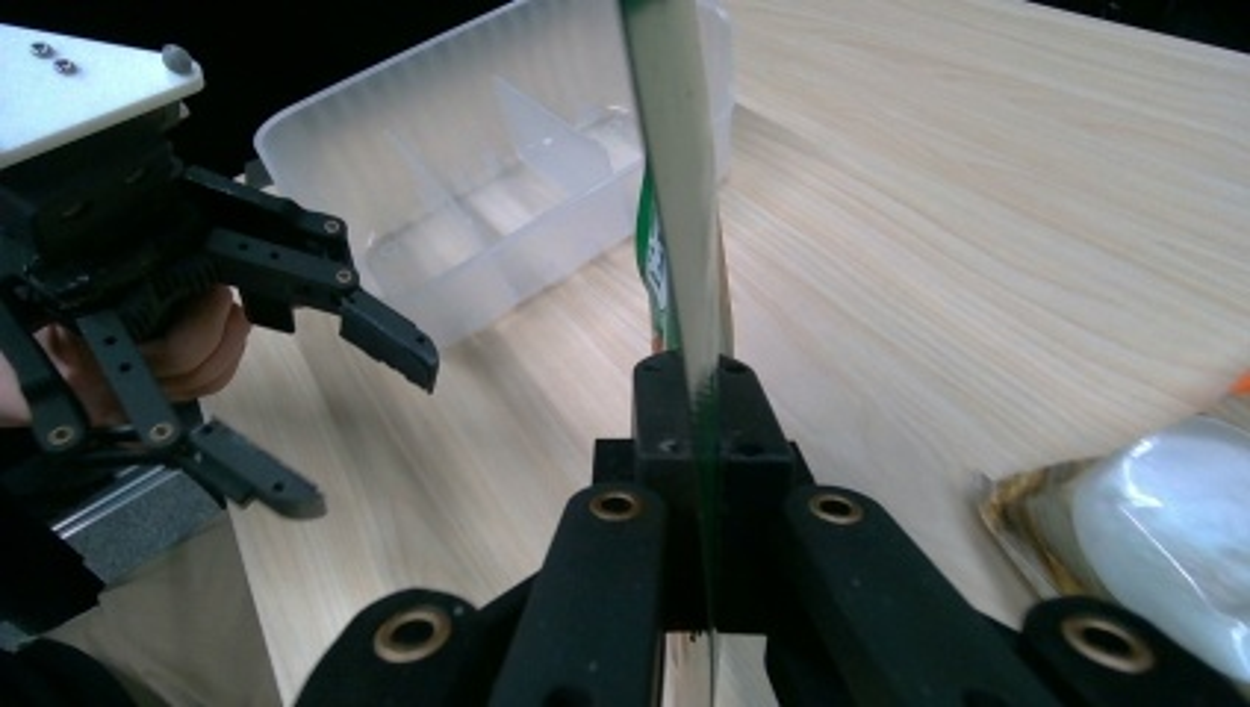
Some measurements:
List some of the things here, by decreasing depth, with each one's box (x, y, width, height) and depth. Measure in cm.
1. clear plastic container: [256, 0, 478, 348], 42.5 cm
2. clear plastic food package: [982, 398, 268, 297], 18.9 cm

